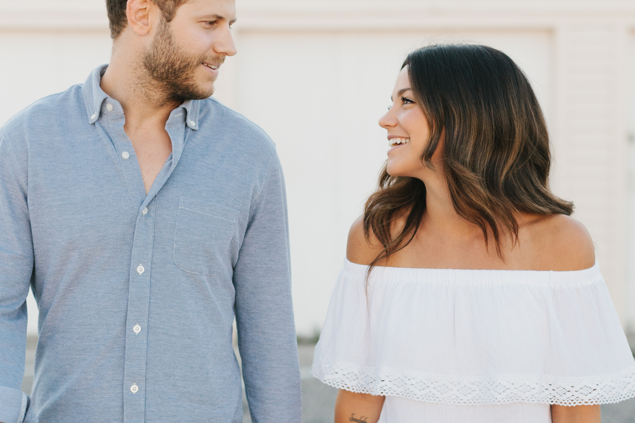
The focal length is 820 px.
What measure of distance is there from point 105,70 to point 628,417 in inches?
161

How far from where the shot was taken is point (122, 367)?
1.74 metres

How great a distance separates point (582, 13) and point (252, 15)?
9.16 ft

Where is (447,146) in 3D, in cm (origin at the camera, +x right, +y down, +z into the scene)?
(29, -14, 183)

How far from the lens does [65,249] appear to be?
1.75 meters

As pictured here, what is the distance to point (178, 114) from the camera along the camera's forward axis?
6.20 feet

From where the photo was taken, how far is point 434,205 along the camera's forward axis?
192 cm

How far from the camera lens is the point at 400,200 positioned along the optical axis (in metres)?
2.00

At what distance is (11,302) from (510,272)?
1048 mm

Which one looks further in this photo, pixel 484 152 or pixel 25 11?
pixel 25 11

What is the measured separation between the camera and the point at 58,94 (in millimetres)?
1917

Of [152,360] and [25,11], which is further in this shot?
[25,11]

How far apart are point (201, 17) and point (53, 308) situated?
0.70 metres

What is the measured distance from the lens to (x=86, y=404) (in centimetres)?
174

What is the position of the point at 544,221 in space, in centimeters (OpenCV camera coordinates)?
(51, 2, 180)

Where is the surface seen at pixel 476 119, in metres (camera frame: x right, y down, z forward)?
(0.35, -0.20, 1.82)

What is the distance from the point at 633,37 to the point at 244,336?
20.1 feet

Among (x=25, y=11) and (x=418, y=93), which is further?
(x=25, y=11)

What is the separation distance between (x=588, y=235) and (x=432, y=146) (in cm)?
40

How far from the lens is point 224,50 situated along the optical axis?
6.19ft
